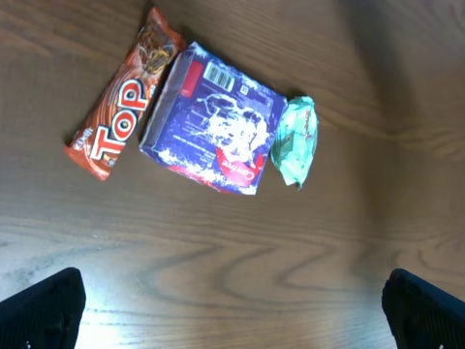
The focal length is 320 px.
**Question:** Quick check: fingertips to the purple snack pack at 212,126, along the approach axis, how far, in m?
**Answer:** Approx. 0.235m.

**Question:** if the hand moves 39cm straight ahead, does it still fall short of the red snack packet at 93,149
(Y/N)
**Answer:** N

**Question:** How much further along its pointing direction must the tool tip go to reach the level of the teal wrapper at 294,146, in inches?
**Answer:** About 11.3in.

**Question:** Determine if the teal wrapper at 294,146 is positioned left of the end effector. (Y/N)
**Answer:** N

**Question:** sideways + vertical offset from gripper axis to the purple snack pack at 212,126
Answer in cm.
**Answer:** To line the gripper up with the purple snack pack at 212,126 in its own frame, it should move 2.1cm to the left and 2.4cm down.

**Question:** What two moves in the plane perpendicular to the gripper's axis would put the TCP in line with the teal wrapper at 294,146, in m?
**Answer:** To center the teal wrapper at 294,146 on the tool axis, the gripper moves 0.074m to the right and 0.066m down.

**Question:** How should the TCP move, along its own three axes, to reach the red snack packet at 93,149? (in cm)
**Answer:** Measured from the fingertips in the gripper's own frame, the red snack packet at 93,149 lies 13.4cm to the left, 3.9cm down and 21.1cm forward.

